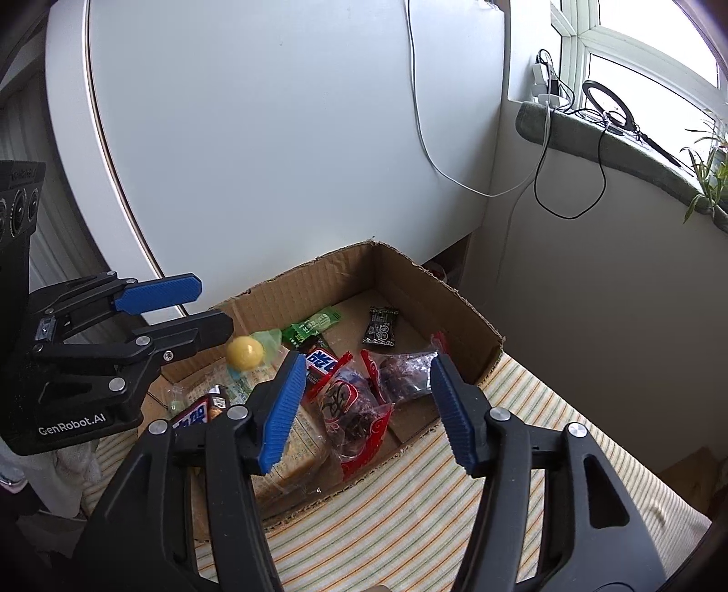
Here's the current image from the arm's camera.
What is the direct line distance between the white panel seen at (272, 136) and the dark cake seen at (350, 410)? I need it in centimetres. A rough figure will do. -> around 24 cm
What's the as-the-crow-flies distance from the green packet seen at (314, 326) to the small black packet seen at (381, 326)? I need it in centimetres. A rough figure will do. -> around 6 cm
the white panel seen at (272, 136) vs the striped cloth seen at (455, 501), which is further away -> the white panel
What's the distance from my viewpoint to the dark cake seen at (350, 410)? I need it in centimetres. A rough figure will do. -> around 16 cm
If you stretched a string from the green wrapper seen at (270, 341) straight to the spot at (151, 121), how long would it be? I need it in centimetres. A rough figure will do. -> around 22 cm
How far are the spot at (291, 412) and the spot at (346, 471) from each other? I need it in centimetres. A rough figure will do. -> around 8 cm
